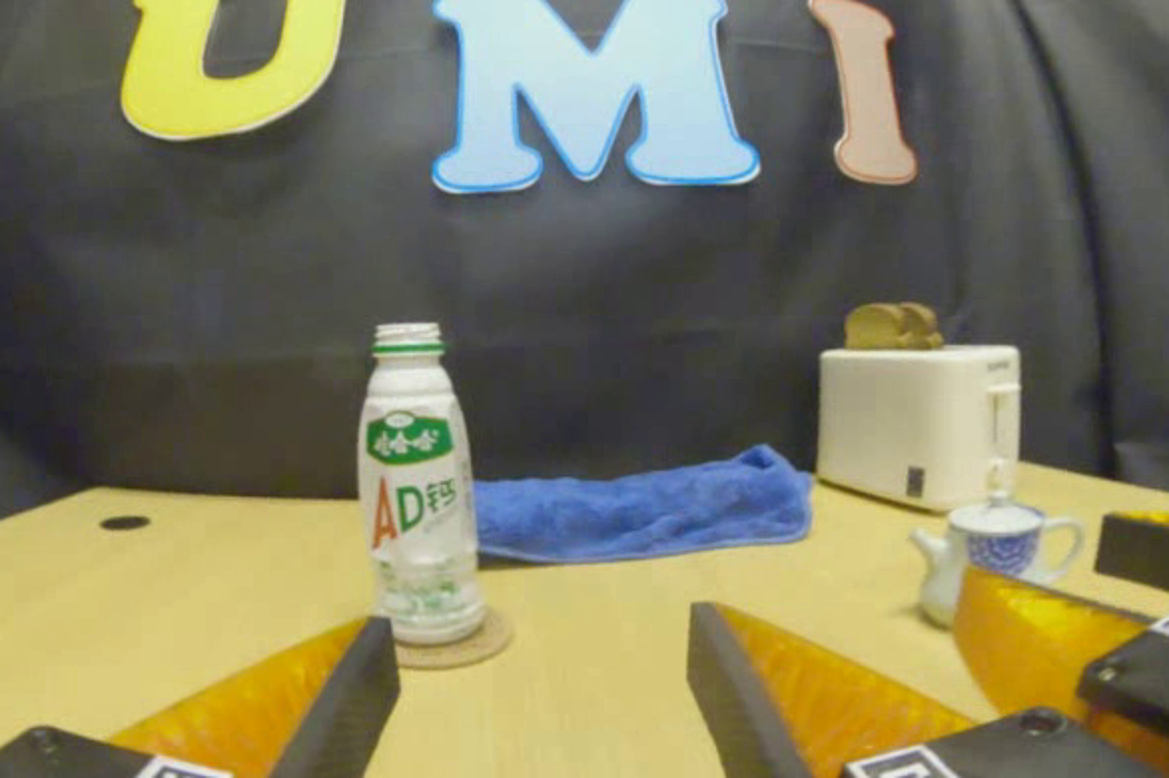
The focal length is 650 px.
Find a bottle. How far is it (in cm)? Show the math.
Pixel: (413, 443)
Endpoints: (360, 489), (471, 477)
Apparent span = √((471 − 360)² + (489 − 477)²) = 112 px
Physical span ≈ 6.3 cm
Distance = focal length × physical span / apparent span = 650 × 6.3 / 112 = 36.6 cm
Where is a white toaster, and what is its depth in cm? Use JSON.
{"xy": [918, 407], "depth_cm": 53.1}
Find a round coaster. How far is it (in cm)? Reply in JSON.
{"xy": [421, 657], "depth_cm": 33.3}
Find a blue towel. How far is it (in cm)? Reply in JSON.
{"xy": [733, 503], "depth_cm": 54.3}
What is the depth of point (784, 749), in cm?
7.9
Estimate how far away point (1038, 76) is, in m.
0.665
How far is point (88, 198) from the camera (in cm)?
65.5
